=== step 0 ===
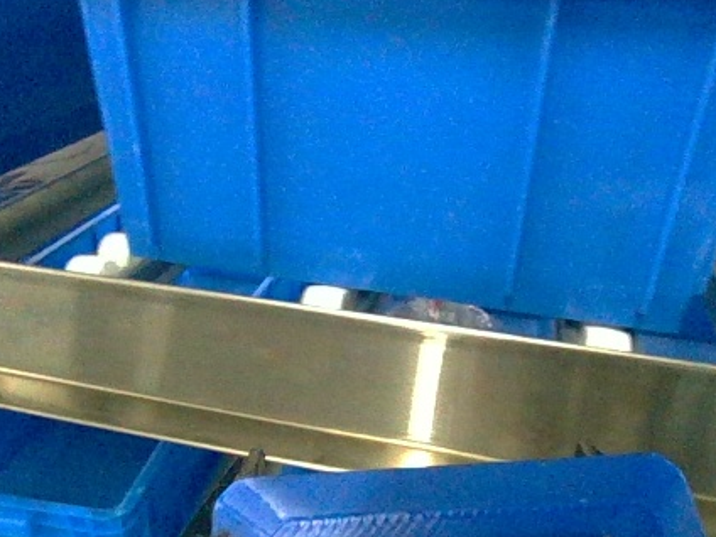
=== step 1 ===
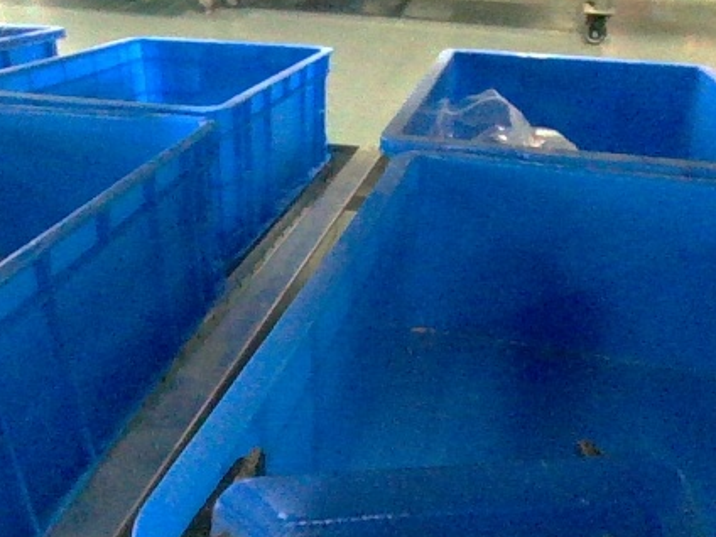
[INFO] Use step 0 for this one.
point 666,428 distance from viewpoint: 11 inches
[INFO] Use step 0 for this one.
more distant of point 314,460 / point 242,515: Point 314,460
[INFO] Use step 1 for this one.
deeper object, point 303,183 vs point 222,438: Point 303,183
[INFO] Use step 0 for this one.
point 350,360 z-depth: 12 inches
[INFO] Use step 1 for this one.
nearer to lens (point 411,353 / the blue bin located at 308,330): The blue bin located at 308,330
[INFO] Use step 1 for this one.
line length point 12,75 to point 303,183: 14 inches
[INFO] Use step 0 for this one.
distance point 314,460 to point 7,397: 7 inches
